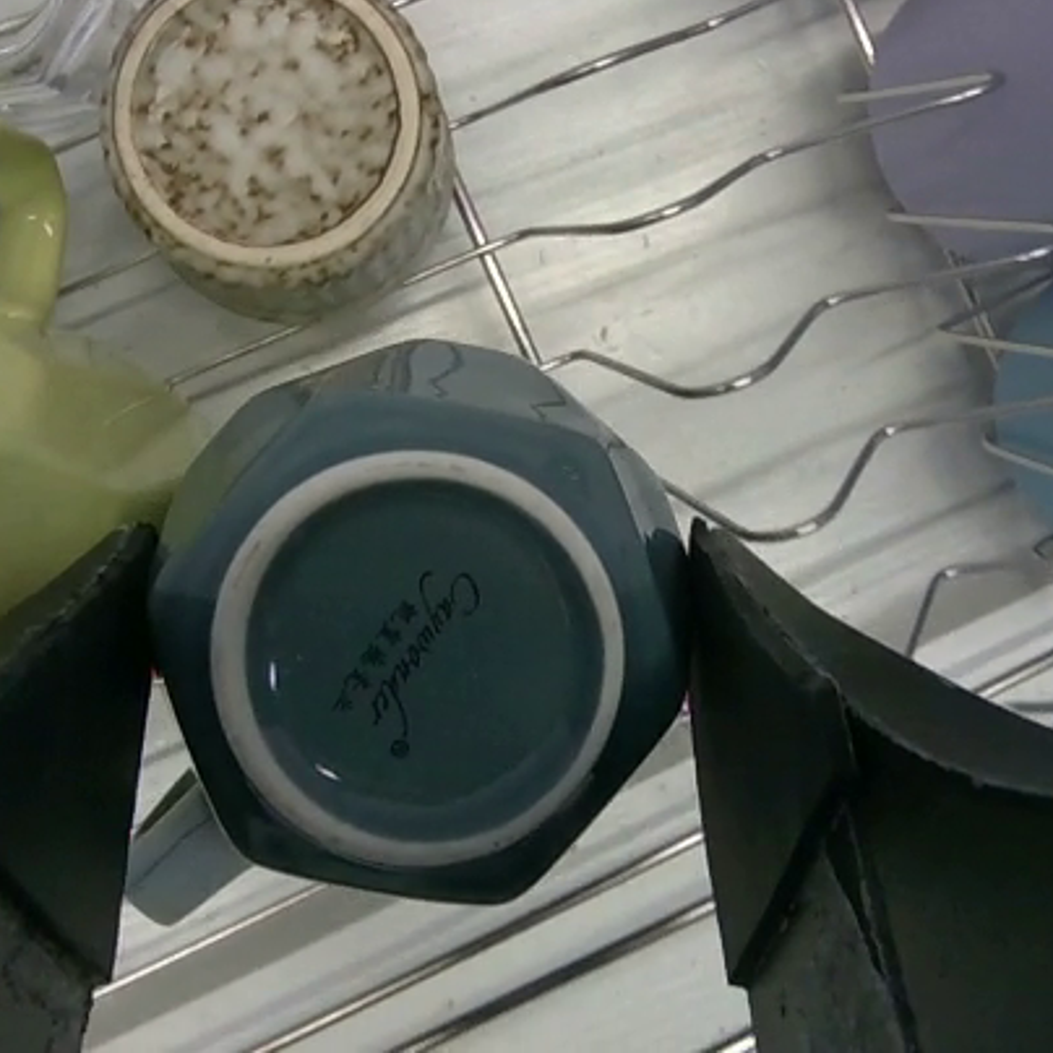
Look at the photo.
- With sorted(objs, key=lambda o: o.x), would the speckled cup at (290,259) appear after or before a detection at the image's centre column?
= before
- Measuring in pixels up from the bottom edge of the photo, is the teal cup at (423,637) at a lesser height than the speckled cup at (290,259)?
= yes
- Suppose a sound pulse were emitted from the camera. Which would it hit later, the speckled cup at (290,259) or the teal cup at (423,637)?
= the speckled cup
- If a banner gradually covered the image from the bottom up, which of the speckled cup at (290,259) or the teal cup at (423,637) would be hidden first?
= the teal cup
